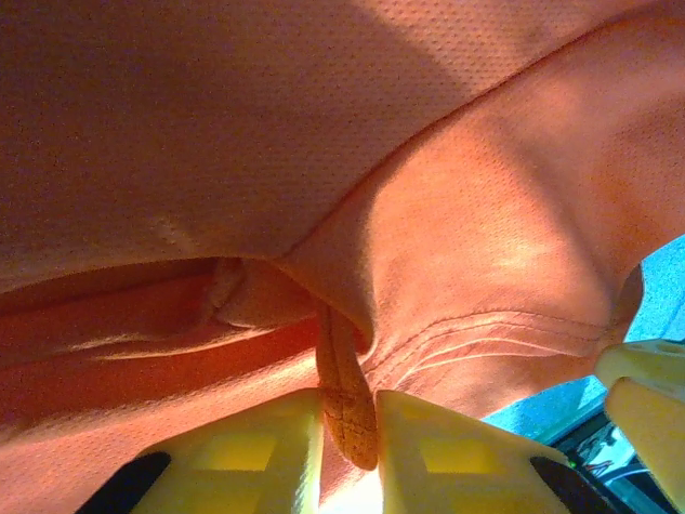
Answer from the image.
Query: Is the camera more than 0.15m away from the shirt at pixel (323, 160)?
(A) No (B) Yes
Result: (A)
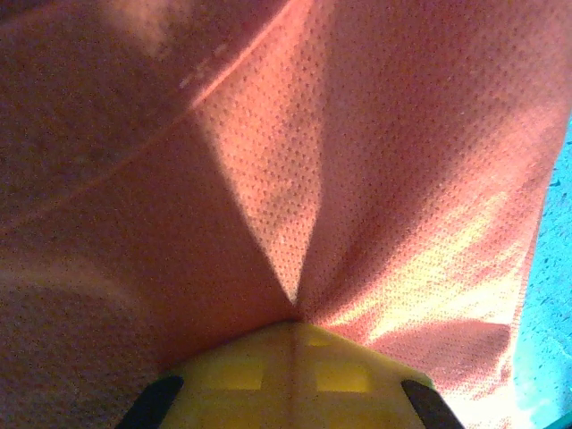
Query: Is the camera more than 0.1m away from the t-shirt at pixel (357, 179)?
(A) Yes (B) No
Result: (B)
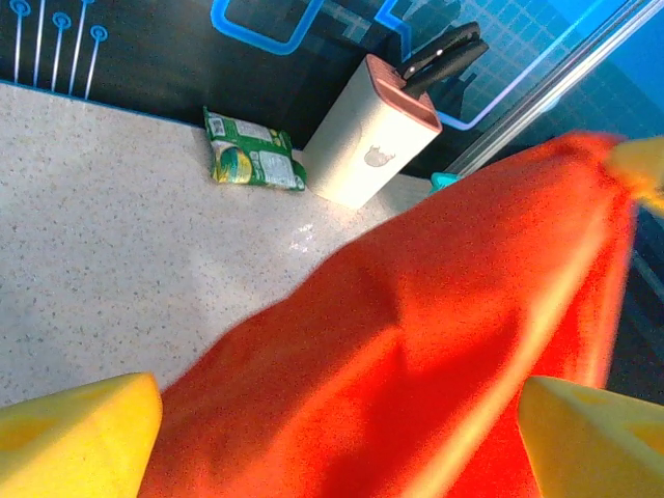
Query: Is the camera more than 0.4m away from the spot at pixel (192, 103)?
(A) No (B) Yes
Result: (B)
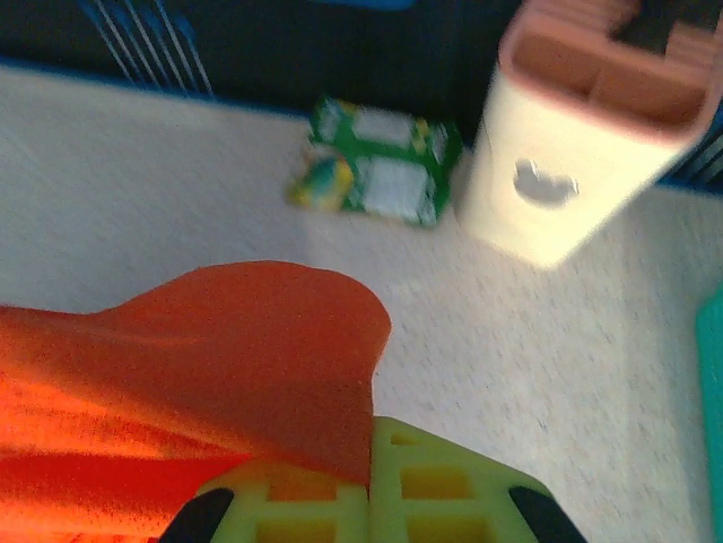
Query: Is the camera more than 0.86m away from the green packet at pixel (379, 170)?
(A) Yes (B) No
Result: (B)
